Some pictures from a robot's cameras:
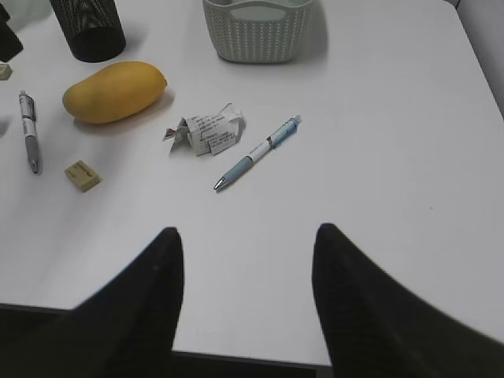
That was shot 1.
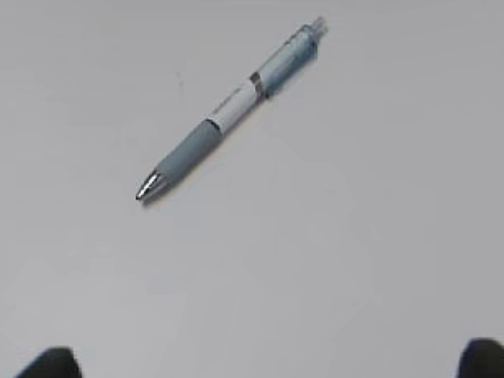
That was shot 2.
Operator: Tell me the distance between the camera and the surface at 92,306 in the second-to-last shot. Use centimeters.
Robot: 7.6 cm
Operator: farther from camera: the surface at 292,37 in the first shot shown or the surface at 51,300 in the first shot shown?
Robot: the surface at 292,37 in the first shot shown
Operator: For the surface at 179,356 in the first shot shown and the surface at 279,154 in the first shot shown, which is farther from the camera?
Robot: the surface at 279,154 in the first shot shown
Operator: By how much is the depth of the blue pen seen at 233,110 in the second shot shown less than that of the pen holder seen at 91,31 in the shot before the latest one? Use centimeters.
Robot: 10.9 cm
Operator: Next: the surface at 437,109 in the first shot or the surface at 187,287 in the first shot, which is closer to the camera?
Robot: the surface at 187,287 in the first shot
